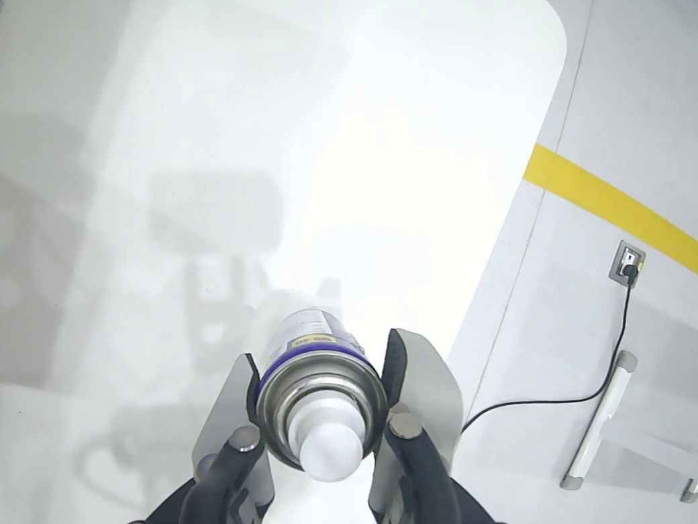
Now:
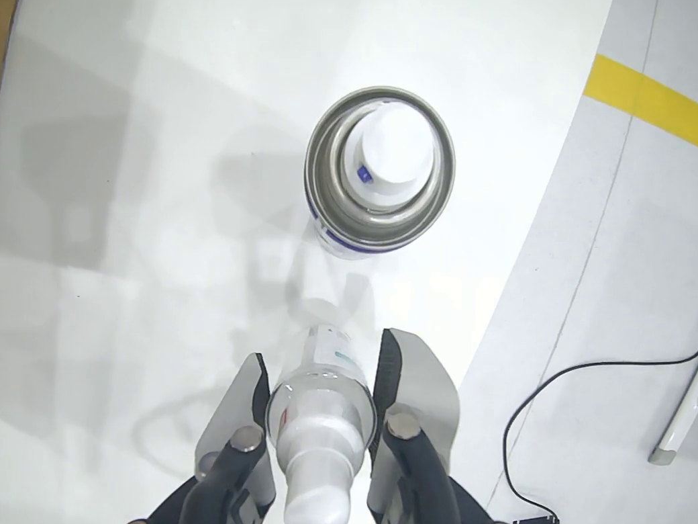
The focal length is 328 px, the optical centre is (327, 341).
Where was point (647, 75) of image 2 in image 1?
[559, 155]
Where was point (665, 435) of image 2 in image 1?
[573, 464]
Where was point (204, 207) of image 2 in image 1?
[158, 333]
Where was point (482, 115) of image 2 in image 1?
[411, 262]
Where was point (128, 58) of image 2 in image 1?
[86, 190]
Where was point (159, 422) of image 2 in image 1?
out of view
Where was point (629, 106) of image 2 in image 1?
[542, 181]
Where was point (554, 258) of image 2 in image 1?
[478, 310]
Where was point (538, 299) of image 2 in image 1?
[465, 346]
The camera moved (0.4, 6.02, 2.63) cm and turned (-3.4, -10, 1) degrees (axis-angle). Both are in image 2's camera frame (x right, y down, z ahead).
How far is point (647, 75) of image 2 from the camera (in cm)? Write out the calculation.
Same point in image 1: (559, 155)
Lens distortion: too large to triangulate
Estimated depth ≈ 64.9 cm
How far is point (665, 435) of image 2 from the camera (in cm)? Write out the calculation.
Same point in image 1: (573, 464)
Lens distortion: too large to triangulate
Estimated depth ≈ 84.2 cm
